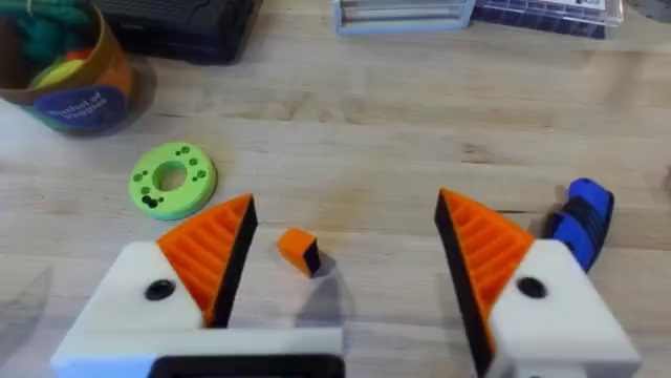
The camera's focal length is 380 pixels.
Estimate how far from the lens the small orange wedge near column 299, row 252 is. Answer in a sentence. It's roughly 31.1 centimetres from the lens.
